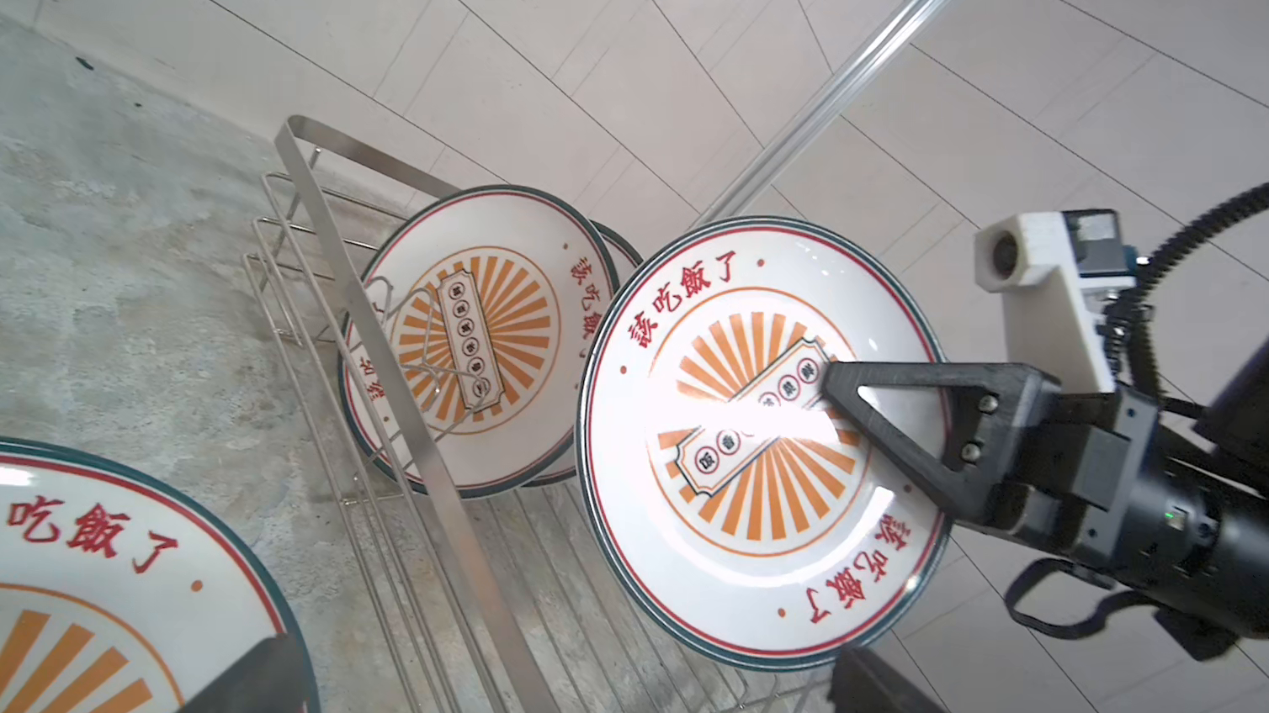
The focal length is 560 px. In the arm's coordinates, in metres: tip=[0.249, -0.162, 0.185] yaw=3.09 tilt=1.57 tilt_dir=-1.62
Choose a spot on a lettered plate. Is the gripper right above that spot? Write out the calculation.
Lettered plate: at (488, 280)
Spot straight below the gripper: below the picture
Error right in the picture ~ -0.010 m
Error up in the picture ~ 0.267 m
Picture right, in the arm's axes = (cos(yaw), sin(yaw)) = (cos(3.09), sin(3.09)) = (-0.999, 0.052)
Picture up, in the arm's axes = (-sin(yaw), cos(yaw)) = (-0.052, -0.999)
Move = error right * picture right + error up * picture up = -0.010 * (-0.999, 0.052) + 0.267 * (-0.052, -0.999) = (-0.004, -0.267) m
Target = tip + move = (0.249, -0.162) + (-0.004, -0.267) = (0.245, -0.429) m
Length of the move = sqrt((-0.004)**2 + (-0.267)**2) = 0.267 m
Lined up (within 0.02 m)? 0.267 >= 0.02, so no
